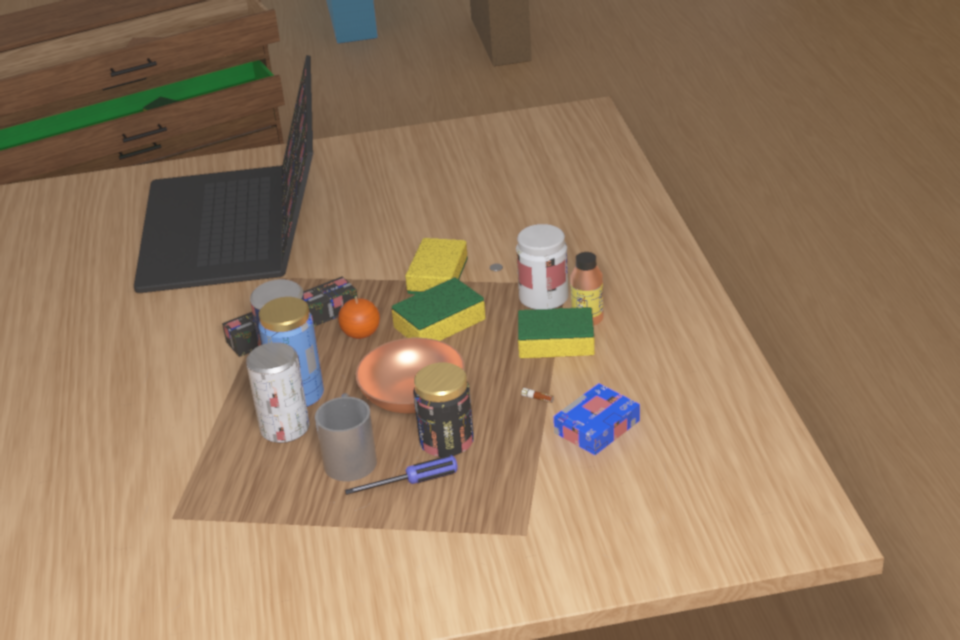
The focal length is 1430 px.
distance from camera to the jar at (443, 409)? Answer: Roughly 1.79m from the viewpoint.
distance from point (654, 100) to the screwdriver at (416, 473)? Answer: approx 2.35m
Which is closer to where the photo was taken from, point (237, 139) or the mug at (346, 438)? Answer: The closer one is the mug at (346, 438).
